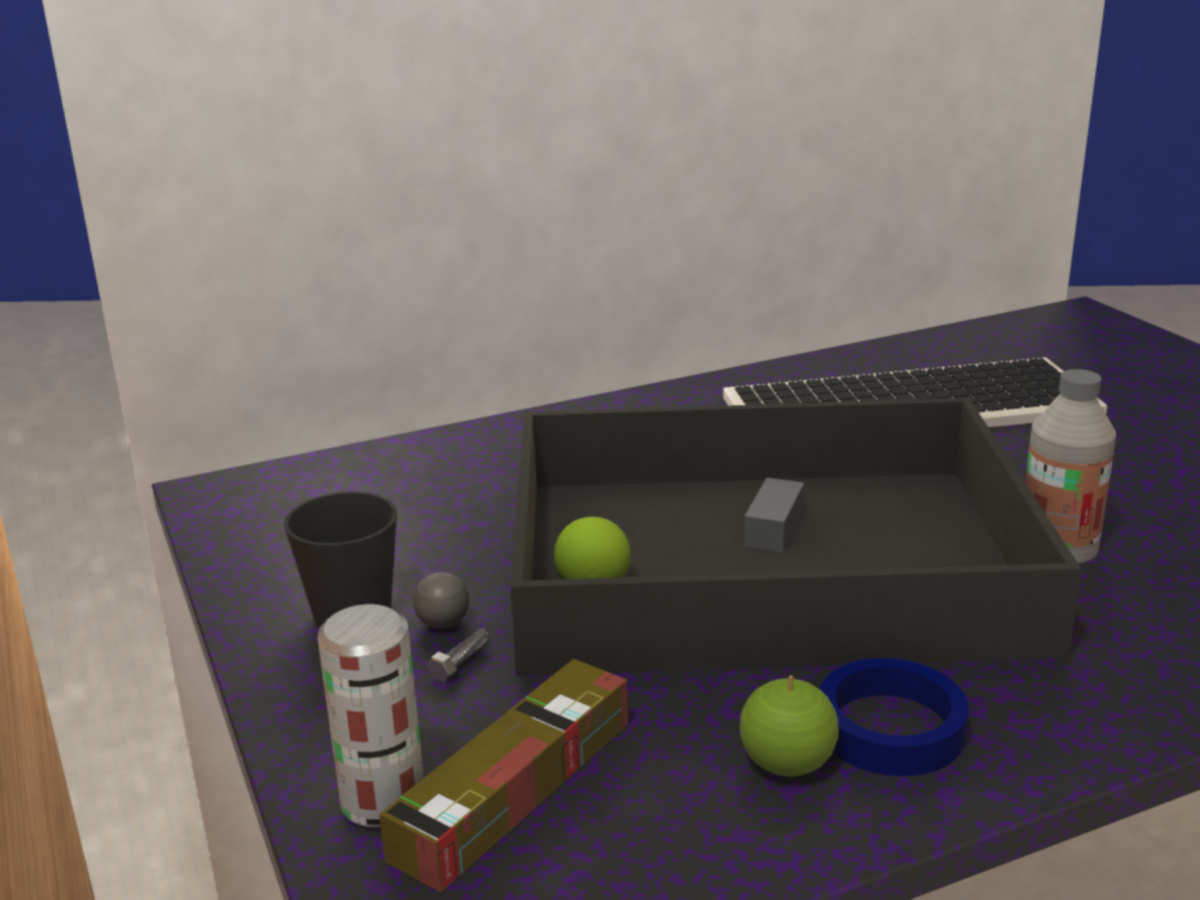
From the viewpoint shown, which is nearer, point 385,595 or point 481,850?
point 481,850

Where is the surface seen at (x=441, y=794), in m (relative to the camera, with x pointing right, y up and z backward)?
(-0.094, -0.205, -0.813)

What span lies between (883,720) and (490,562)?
361mm

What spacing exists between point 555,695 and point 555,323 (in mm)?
618

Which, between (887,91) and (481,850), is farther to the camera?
(887,91)

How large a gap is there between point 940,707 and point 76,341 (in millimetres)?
3737

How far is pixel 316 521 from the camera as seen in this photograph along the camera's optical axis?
105.9 centimetres

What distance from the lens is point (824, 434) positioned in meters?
1.23

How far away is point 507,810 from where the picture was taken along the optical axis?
32.69 inches

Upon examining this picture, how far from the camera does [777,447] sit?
4.053ft

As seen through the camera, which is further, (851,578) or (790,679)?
(851,578)

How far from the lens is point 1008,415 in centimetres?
134.0

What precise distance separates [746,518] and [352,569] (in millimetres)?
329

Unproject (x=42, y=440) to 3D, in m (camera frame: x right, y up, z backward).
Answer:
(-1.432, 0.024, -3.507)

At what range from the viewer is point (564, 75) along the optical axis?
4.394 feet

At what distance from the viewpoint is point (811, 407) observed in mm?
1219

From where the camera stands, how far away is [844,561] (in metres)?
1.11

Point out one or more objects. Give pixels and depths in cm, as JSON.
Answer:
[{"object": "box", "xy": [502, 774], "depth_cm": 82.8}, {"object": "bolt", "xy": [456, 656], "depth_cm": 98.7}]
